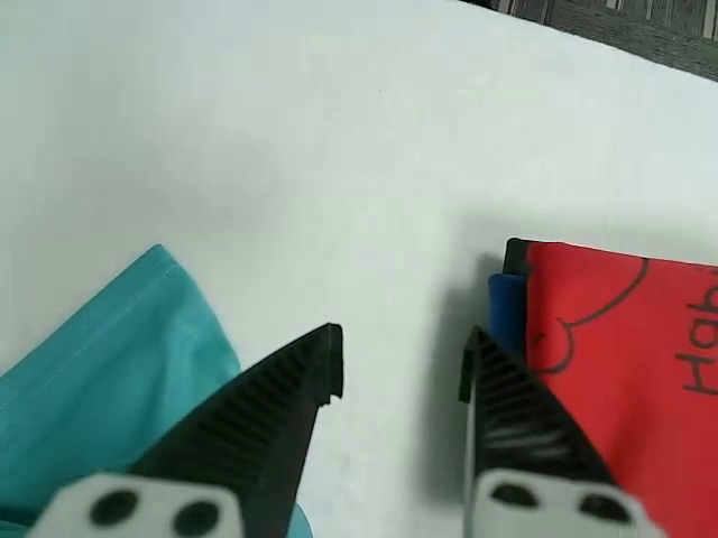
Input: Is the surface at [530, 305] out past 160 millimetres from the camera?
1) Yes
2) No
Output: 1
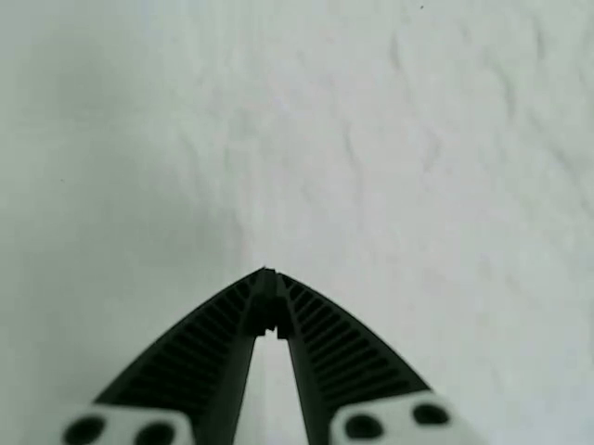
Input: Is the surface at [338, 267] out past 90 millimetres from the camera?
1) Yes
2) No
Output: 1
